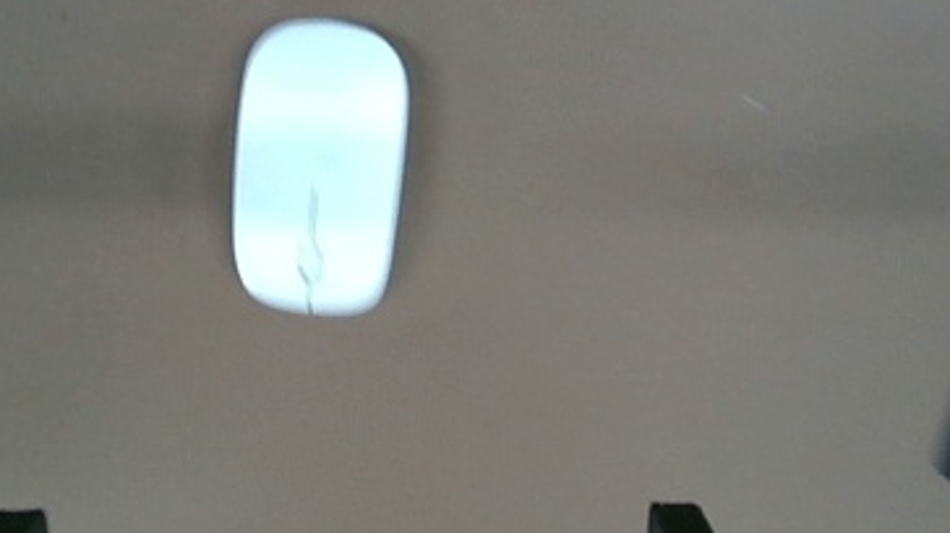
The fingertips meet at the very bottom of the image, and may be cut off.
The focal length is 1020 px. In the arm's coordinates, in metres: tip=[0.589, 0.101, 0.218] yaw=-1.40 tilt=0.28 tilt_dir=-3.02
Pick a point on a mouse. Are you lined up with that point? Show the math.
Mouse: pixel (324, 84)
Where the gripper would land: (395, 106)
Error right in the image ≈ -0.025 m
Error up in the image ≈ 0.007 m
Image right, in the arm's axes = (cos(yaw), sin(yaw)) = (cos(-1.40), sin(-1.40)) = (0.170, -0.985)
Image up, in the arm's axes = (-sin(yaw), cos(yaw)) = (0.985, 0.170)
Move = error right × image right + error up × image up = -0.025 × (0.170, -0.985) + 0.007 × (0.985, 0.170) = (0.003, 0.026) m
Goal = tip + move = (0.589, 0.101) + (0.003, 0.026) = (0.592, 0.127) m
Distance to move = √(0.003² + 0.026²) = 0.026 m
Lined up (within 0.02 m)? 0.026 ≥ 0.02, so no
